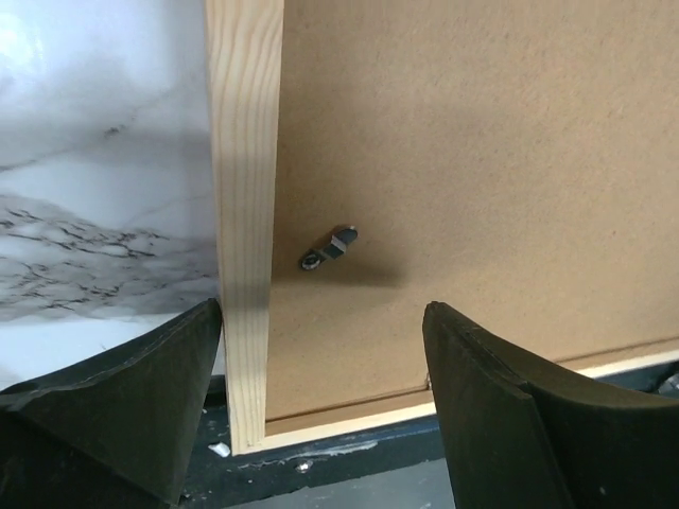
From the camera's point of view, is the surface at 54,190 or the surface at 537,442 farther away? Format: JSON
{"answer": "surface at 54,190"}
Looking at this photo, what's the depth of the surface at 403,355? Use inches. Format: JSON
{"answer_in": 8.1}
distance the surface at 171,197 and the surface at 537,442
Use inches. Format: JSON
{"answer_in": 4.3}
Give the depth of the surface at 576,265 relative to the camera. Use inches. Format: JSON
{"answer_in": 7.7}
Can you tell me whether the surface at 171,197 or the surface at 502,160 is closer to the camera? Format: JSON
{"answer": "surface at 171,197"}
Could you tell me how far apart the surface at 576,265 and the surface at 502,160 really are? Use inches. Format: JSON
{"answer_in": 3.4}
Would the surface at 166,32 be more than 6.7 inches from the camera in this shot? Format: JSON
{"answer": false}
